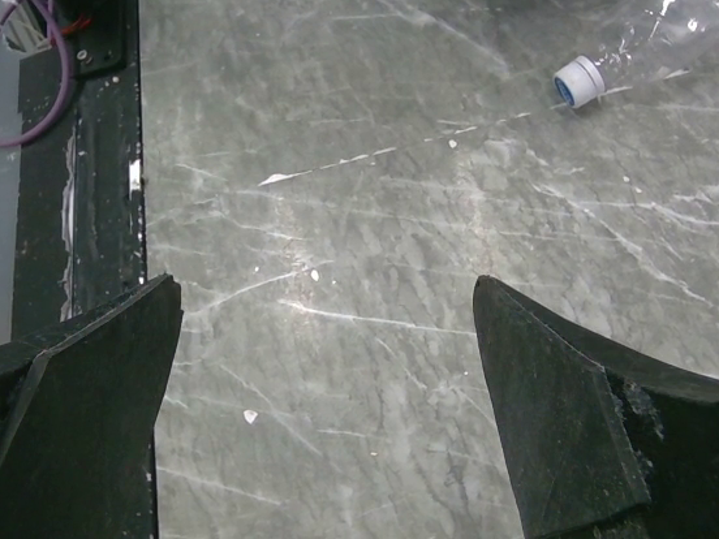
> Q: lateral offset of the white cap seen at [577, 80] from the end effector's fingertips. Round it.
17 cm to the right
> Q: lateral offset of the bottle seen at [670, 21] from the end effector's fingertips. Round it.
23 cm to the right
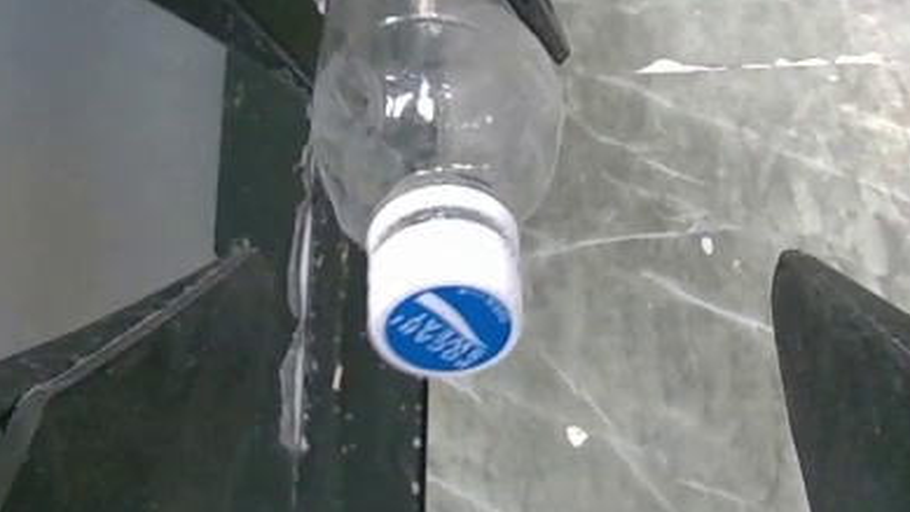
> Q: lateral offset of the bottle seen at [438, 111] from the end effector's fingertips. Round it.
2 cm to the left
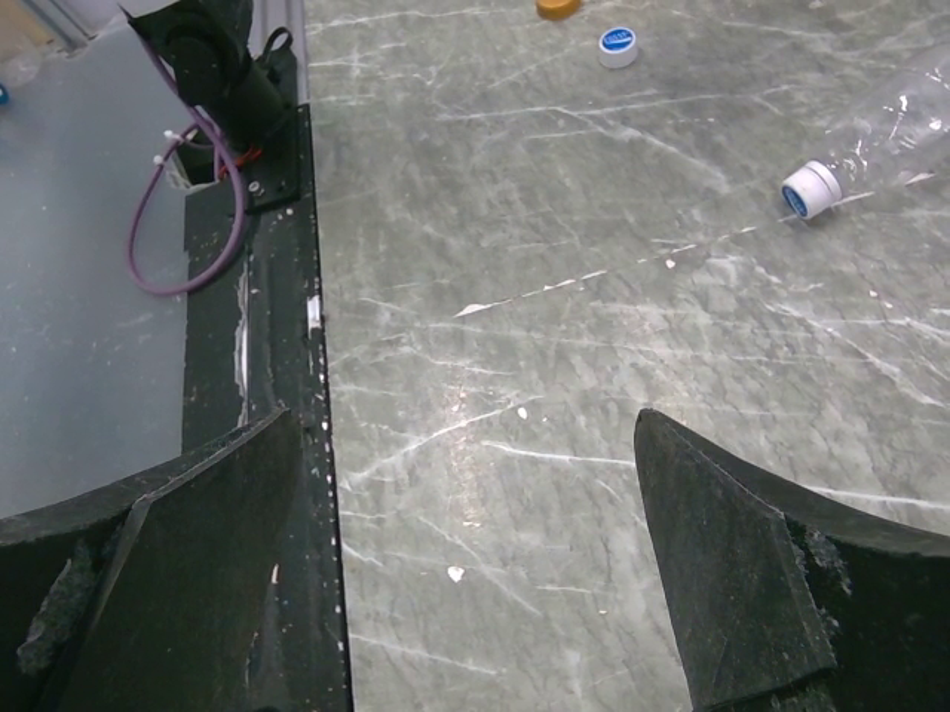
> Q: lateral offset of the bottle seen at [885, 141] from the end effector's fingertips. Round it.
27 cm to the right
